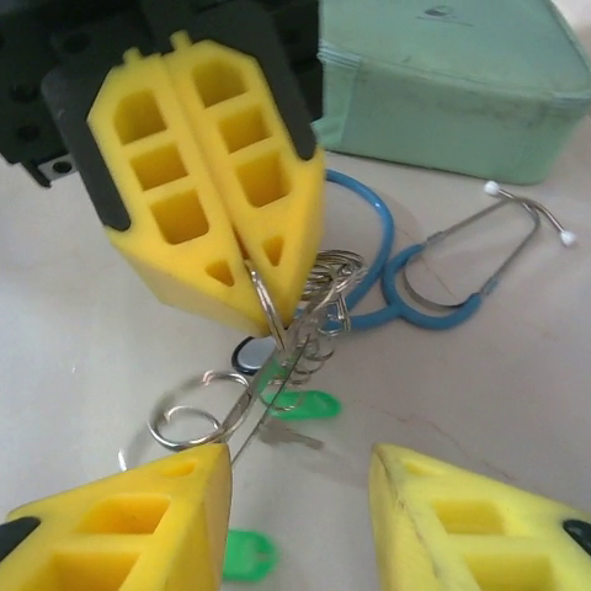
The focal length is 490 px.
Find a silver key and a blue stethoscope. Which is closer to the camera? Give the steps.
Silver key: at (273, 431), depth ≈ 26.5 cm
Blue stethoscope: at (385, 270), depth ≈ 34.3 cm
Compare the depths: 26.5 < 34.3
Answer: silver key
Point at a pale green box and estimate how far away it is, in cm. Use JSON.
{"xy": [470, 86], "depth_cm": 37.4}
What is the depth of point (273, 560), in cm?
22.6
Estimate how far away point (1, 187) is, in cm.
34.7
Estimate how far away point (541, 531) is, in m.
0.061
